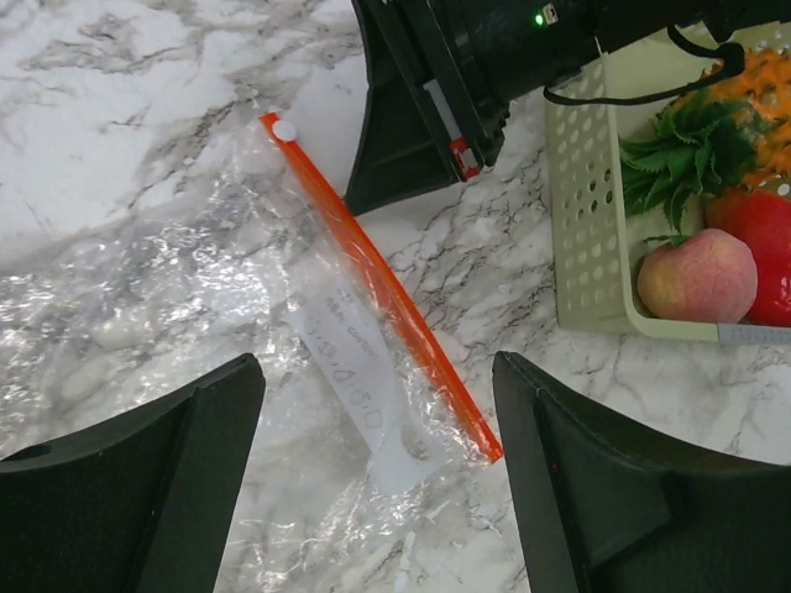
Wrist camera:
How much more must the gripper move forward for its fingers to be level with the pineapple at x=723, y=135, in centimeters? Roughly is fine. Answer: 22
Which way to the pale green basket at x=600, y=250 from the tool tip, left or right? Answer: right
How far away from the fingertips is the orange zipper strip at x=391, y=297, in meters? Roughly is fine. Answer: 0.17
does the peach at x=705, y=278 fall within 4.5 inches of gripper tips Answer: no
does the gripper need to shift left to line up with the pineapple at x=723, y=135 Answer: no
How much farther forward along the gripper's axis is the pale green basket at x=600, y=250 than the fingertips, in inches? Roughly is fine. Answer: 6
